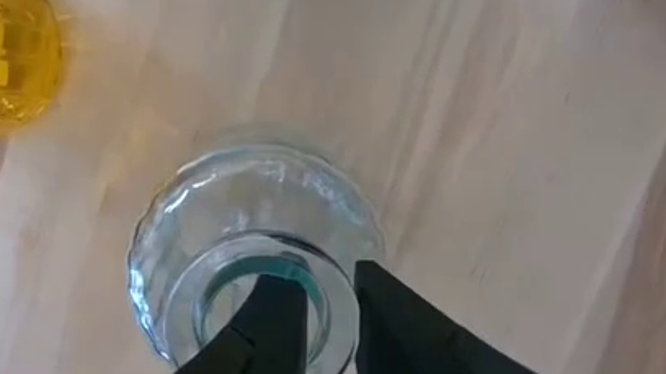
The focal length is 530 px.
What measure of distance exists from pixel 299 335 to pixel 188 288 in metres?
0.037

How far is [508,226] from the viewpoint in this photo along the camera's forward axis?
7.43 inches

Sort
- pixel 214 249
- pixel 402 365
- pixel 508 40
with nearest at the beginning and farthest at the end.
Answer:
pixel 402 365 → pixel 214 249 → pixel 508 40

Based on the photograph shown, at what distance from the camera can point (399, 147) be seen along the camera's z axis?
188 millimetres

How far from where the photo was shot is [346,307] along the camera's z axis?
104 mm

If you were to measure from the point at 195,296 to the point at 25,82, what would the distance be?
0.127m

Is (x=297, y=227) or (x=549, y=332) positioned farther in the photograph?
(x=549, y=332)

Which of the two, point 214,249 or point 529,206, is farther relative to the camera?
point 529,206

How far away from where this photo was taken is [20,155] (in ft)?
0.645

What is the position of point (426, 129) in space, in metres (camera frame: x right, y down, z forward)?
(0.032, -0.020, 0.186)

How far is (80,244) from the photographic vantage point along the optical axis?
0.654ft

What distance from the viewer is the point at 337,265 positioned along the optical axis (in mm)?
105

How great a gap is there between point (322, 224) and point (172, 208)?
1.25 inches

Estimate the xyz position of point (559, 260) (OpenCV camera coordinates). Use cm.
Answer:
(7.7, 2.5, 18.9)

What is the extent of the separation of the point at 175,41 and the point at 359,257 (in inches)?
4.78

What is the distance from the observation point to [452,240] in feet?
0.625

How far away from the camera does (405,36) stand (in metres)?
0.184

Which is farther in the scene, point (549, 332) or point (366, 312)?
point (549, 332)

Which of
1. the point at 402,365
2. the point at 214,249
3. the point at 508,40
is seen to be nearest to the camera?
the point at 402,365

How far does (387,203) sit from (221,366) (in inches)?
5.24

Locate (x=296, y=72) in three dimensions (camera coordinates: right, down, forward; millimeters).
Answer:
(-13, -40, 187)

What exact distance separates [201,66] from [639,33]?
147 millimetres

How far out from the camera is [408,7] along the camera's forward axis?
0.599 ft
